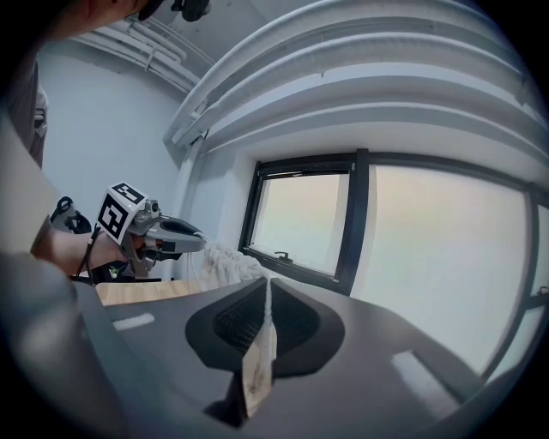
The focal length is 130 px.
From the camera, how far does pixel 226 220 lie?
1.035 m

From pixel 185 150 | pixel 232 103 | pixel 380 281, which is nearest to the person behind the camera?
pixel 380 281

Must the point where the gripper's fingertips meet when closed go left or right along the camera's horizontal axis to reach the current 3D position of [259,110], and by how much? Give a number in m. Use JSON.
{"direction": "left", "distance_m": 0.100}

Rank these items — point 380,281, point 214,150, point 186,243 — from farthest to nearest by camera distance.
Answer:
point 214,150, point 380,281, point 186,243

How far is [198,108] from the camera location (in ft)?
4.057

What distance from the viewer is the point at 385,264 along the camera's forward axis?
600 mm

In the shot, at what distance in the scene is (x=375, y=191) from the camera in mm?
692

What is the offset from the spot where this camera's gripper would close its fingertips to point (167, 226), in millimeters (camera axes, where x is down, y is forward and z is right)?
(-35, 105, -200)

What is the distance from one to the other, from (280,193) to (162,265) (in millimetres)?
1570

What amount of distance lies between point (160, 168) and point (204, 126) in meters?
0.911

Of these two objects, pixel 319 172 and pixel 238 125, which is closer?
pixel 319 172

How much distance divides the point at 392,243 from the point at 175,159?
7.836 ft

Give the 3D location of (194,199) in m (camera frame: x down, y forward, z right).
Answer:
(-0.216, 1.399, -0.947)

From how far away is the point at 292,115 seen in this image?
2.501ft

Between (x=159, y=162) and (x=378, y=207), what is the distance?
2273 millimetres

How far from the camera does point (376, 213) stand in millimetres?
680

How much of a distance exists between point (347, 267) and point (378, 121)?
0.792m

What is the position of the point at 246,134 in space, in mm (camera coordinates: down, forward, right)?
(-733, 1014, -238)

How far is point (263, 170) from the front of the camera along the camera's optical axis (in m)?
1.181

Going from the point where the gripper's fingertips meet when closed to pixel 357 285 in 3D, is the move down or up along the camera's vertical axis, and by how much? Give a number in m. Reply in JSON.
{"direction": "down", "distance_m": 0.366}

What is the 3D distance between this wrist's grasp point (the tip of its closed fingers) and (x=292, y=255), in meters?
0.899

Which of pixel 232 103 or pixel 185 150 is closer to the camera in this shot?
pixel 232 103

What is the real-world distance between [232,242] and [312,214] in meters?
0.713

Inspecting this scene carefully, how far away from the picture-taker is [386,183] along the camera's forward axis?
65.9 centimetres

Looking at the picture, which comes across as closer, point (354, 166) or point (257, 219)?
point (354, 166)

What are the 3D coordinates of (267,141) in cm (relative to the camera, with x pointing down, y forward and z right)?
(-54.9, 86.2, -4.7)

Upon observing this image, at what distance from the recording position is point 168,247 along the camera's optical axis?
0.575 feet
